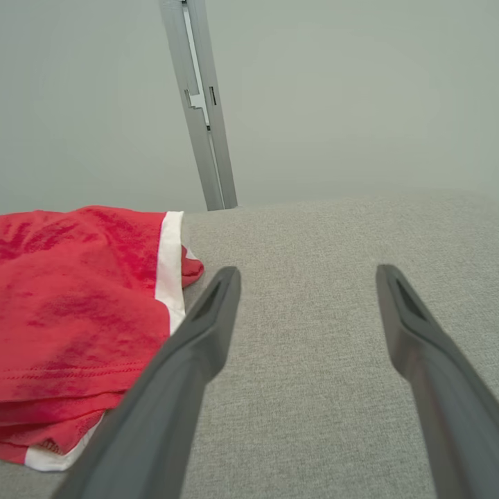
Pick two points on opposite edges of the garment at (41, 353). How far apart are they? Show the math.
Physical span: about 16.3 cm
Endpoints: (27, 466), (59, 213)
Span in pixels = sqrt((59 - 27)^2 + (466 - 213)^2) = 255 px
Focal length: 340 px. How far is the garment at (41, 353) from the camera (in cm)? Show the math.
Depth = focal length * physical span / span in pixels = 340 * 16.3 / 255 = 21.7 cm
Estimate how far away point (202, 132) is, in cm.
66.5
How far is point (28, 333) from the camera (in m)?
0.196
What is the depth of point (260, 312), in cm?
27.6
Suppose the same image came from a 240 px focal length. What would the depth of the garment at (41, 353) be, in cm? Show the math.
Depth = focal length * physical span / span in pixels = 240 * 16.3 / 255 = 15.3 cm
